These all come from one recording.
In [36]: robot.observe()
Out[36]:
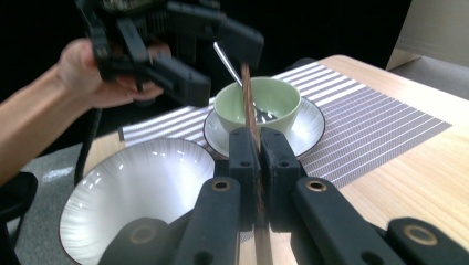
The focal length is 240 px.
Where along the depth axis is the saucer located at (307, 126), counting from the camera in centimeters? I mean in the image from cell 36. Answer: around 37.4 centimeters
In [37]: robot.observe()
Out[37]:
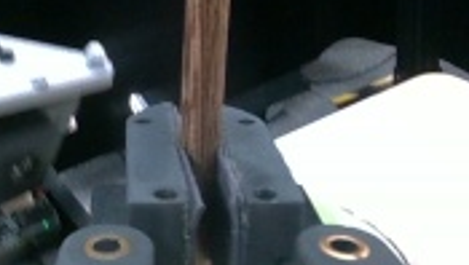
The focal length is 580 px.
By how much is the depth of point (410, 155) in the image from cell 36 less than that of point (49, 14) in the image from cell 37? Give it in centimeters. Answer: 91.4 centimeters
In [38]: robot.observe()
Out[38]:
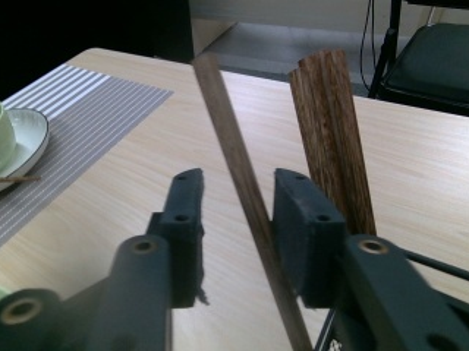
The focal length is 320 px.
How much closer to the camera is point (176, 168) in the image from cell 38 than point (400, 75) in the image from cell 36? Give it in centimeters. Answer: 131.8 centimeters
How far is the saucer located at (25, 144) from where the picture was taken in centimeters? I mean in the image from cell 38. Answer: around 43.6 centimeters
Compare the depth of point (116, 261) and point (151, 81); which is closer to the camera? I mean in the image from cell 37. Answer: point (116, 261)
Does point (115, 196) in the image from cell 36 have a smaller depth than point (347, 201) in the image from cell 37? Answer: yep
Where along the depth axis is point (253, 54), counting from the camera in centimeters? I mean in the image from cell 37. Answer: around 166.3 centimeters
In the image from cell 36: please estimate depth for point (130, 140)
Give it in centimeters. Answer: around 42.1 centimeters
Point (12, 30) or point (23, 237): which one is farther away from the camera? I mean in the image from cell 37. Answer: point (12, 30)
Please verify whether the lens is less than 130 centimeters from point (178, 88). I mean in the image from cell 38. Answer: yep
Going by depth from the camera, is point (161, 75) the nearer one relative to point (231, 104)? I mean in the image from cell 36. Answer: yep
